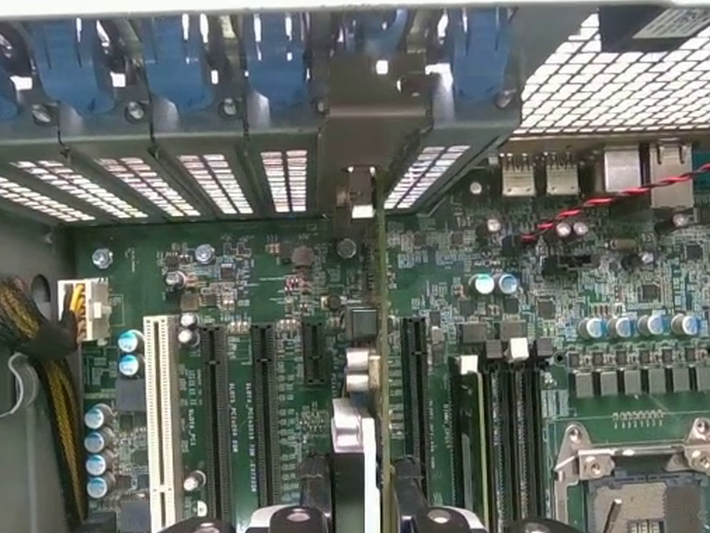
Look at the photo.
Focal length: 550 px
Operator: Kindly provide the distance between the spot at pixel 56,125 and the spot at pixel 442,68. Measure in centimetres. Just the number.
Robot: 8.5
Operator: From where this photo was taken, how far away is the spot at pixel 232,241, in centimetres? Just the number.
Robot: 22.7
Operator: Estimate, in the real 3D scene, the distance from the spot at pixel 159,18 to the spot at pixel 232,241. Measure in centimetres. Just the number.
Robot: 13.0
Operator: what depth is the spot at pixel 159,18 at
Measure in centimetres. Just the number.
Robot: 10.4
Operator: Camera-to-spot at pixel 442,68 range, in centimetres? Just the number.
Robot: 12.4
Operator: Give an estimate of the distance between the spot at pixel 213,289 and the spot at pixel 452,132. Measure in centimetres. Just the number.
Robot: 13.0
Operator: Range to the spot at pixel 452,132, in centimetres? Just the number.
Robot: 13.1
